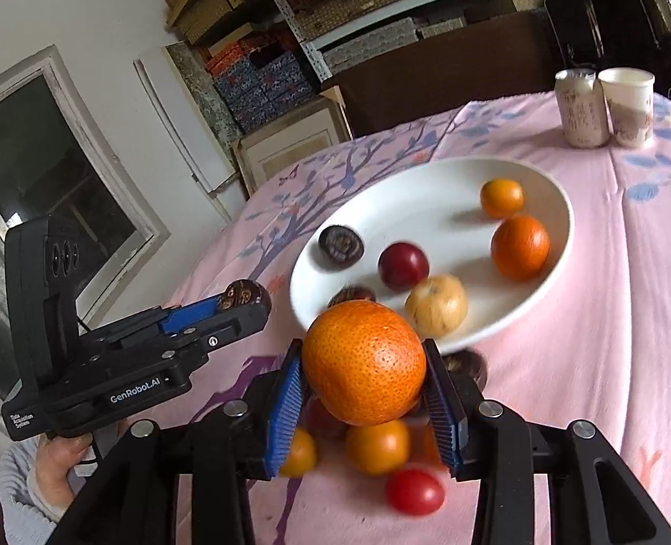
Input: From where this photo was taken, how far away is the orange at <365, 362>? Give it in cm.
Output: 9.5
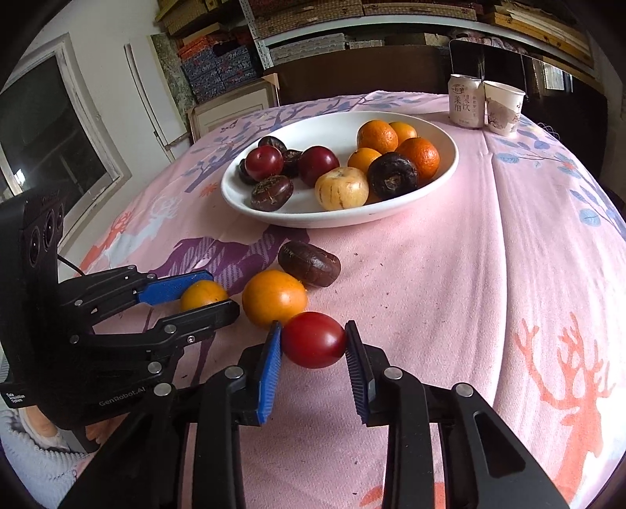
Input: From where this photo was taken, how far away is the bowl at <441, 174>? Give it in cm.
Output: 17.1
